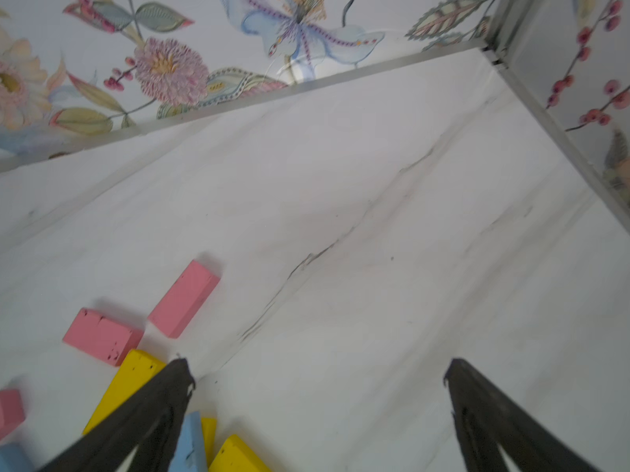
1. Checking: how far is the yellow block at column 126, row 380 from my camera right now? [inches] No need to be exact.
9 inches
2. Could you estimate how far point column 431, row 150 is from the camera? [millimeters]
300 millimeters
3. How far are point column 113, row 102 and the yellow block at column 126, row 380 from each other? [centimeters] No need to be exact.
34 centimeters
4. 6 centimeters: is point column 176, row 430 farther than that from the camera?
yes
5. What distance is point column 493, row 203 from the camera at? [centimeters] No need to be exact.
27 centimeters
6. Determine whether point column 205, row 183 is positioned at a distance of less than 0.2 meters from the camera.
no
